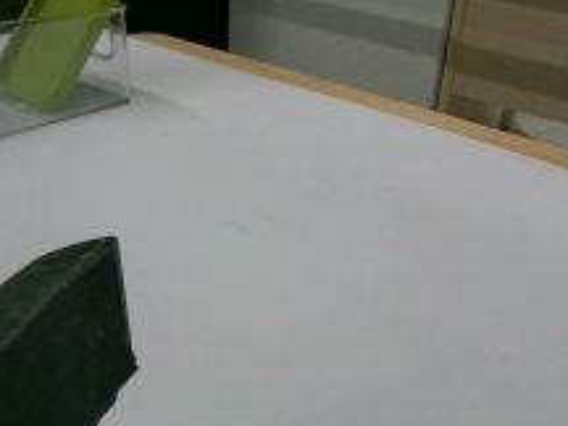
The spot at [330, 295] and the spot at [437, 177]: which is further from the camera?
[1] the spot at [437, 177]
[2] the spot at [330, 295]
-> [1]
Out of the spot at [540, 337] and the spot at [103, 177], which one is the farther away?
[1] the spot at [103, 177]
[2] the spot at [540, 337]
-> [1]
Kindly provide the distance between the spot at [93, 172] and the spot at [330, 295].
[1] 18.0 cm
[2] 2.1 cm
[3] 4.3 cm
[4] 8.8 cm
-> [1]
